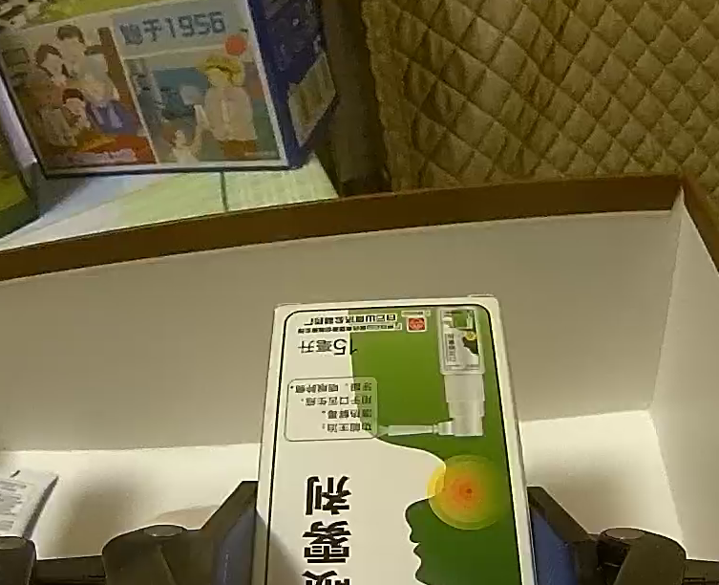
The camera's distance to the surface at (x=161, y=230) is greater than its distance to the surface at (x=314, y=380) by 91 mm.
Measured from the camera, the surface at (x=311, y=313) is 157 mm away.
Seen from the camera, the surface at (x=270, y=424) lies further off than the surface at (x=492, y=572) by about 25 mm.
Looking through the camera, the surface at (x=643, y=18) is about 577 mm away.
